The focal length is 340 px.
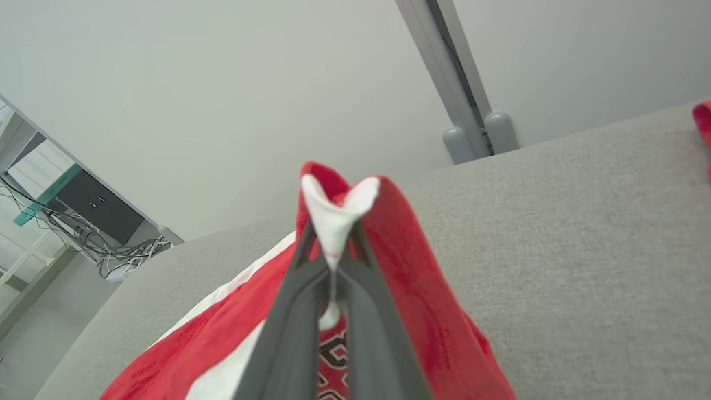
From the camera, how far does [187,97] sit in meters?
0.68

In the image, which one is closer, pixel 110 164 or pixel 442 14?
pixel 442 14

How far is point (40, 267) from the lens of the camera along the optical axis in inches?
83.46

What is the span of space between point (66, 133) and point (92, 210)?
1090 millimetres

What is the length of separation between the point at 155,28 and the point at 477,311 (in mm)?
691

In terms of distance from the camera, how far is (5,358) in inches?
70.07

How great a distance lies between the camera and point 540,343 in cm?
17.5

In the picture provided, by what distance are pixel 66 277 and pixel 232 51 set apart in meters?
2.51

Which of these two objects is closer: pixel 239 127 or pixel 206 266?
pixel 206 266

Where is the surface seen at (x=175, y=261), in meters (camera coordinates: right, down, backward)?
(-0.293, 0.099, -0.531)

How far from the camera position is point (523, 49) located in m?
0.49

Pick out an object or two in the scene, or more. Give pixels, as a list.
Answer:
- garment (395, 285)

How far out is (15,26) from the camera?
0.64m

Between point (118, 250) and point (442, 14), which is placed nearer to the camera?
point (442, 14)

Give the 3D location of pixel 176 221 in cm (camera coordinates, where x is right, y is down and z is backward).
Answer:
(-53.9, 6.5, -98.3)

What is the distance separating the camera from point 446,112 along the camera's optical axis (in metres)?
0.58

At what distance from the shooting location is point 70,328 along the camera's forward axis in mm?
1984

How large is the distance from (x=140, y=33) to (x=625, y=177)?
748mm
